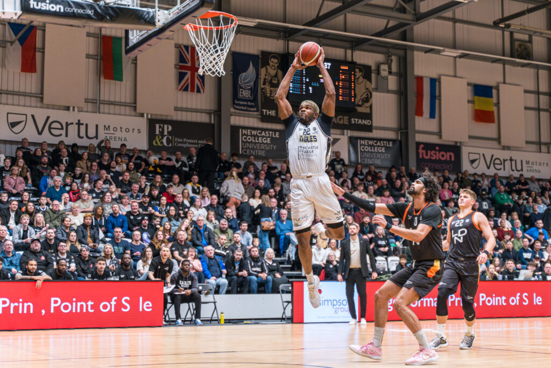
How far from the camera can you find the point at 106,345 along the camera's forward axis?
9617 mm

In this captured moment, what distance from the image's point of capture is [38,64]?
2264 cm

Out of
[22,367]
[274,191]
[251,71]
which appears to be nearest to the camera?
[22,367]

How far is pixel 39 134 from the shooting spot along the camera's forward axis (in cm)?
2206

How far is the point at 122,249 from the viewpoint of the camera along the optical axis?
16.0 meters

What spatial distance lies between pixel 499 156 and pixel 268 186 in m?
13.1

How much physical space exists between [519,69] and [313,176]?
86.2ft

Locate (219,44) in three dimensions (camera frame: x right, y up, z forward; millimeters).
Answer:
(-2136, 5273, 24359)

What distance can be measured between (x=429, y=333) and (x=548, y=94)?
2337 centimetres

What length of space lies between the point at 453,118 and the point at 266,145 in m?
9.31

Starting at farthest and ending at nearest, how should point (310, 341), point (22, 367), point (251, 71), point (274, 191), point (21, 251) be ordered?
1. point (251, 71)
2. point (274, 191)
3. point (21, 251)
4. point (310, 341)
5. point (22, 367)

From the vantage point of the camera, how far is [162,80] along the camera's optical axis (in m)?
24.1

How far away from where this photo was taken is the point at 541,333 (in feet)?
41.4

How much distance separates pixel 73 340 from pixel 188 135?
14784mm

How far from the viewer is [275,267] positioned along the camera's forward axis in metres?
17.1

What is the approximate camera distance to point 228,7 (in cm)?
2420

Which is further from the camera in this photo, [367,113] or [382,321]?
[367,113]

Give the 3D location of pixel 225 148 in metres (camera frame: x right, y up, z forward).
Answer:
(-1.91, 1.37, 24.67)

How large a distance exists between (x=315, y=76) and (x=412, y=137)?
642 cm

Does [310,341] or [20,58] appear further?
[20,58]

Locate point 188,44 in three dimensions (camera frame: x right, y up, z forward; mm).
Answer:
(-3373, 5375, 24734)

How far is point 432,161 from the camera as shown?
93.8 feet

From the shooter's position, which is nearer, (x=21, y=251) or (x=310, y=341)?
(x=310, y=341)
